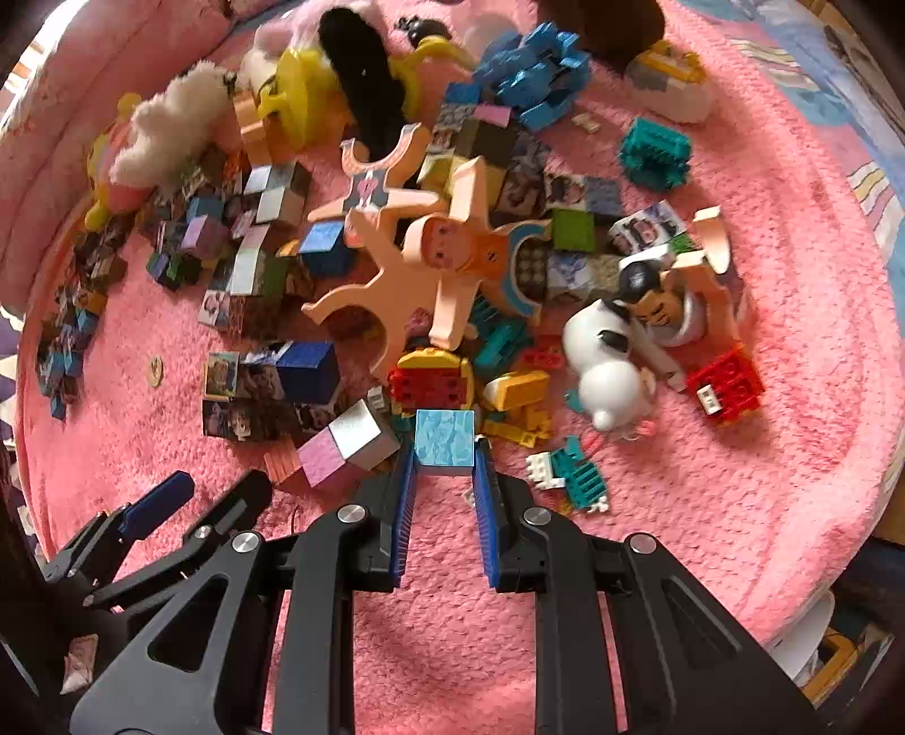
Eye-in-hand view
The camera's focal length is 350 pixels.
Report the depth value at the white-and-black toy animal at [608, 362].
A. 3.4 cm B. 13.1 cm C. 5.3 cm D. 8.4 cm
B.
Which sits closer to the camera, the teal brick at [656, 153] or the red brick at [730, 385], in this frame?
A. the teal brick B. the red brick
B.
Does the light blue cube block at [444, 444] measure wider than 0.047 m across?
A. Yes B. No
B.
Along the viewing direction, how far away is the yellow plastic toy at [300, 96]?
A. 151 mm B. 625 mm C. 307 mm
A.
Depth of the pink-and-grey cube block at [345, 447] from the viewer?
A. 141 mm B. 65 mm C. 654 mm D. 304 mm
A.
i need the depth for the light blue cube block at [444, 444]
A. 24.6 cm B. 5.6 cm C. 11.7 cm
C.
